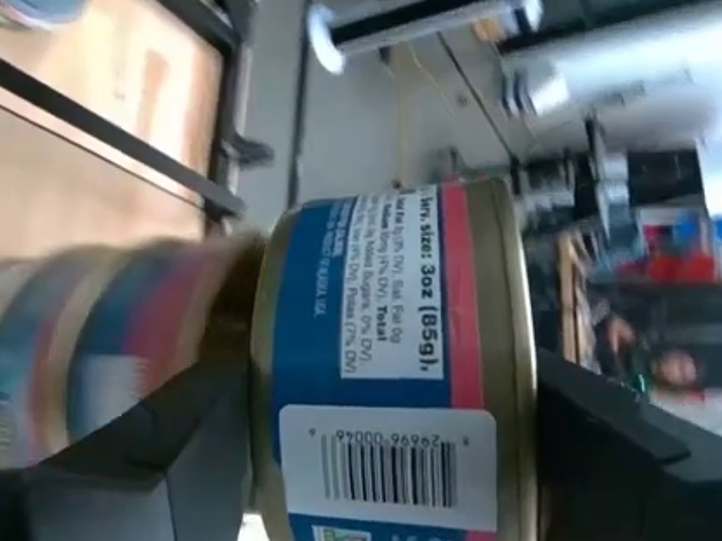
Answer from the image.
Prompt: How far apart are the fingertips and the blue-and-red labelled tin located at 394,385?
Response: 27 millimeters

